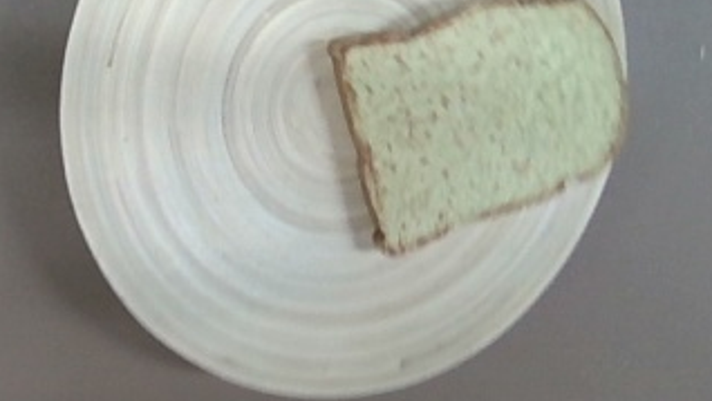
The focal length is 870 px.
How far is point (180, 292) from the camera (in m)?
0.45
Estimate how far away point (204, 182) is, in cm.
44.9
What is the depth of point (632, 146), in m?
0.54
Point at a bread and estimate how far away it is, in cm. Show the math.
Position in the image: (486, 108)
Edge pixels: (357, 149), (623, 74)
Apparent size = √((623 - 357)² + (149 - 74)²) = 276 px
Real size ≈ 14.5 cm
Distance from the camera = focal length × real size / apparent size = 870 × 14.5 / 276 = 45.7 cm
